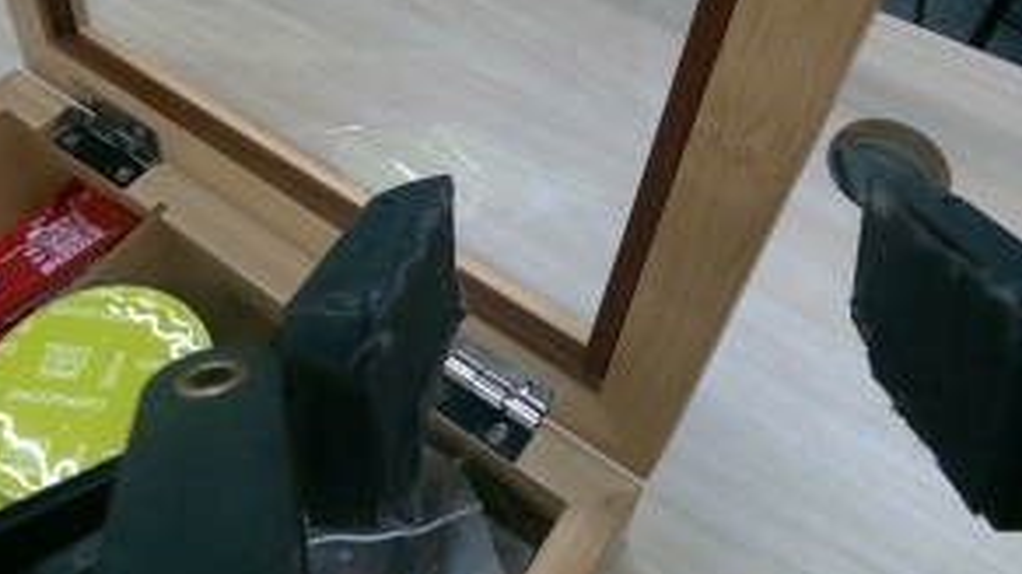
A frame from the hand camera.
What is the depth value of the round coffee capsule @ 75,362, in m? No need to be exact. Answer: Depth: 0.18 metres.
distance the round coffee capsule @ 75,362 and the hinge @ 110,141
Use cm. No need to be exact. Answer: My estimate is 7 centimetres.
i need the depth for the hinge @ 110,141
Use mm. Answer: That's 225 millimetres.
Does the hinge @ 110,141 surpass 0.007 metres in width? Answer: yes
